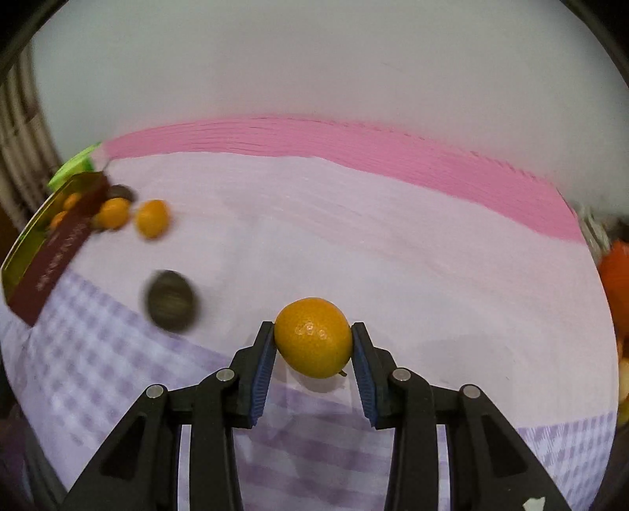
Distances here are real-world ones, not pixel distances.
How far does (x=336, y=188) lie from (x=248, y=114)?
0.985 ft

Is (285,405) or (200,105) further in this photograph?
(200,105)

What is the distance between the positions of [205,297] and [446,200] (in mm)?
271

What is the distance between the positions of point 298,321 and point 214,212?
6.91 inches

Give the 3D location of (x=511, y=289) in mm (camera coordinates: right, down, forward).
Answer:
(190, 22, 174)

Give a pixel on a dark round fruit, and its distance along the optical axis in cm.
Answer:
(171, 300), 14.1 cm

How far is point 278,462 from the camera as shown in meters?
0.106

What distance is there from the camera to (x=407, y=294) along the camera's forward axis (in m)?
0.174

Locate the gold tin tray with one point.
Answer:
[23, 239]

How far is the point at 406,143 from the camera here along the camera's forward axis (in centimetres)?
32.2

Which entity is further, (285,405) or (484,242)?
(484,242)

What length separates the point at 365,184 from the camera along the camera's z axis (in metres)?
0.256

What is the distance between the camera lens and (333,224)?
215 millimetres

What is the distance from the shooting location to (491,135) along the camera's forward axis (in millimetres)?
285

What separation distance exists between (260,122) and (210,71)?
166 mm

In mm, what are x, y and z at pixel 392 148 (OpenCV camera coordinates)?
(117, -174, 312)

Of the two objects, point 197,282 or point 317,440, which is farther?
point 197,282

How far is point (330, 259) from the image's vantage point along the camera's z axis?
0.631ft

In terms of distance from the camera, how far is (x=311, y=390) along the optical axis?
134 millimetres
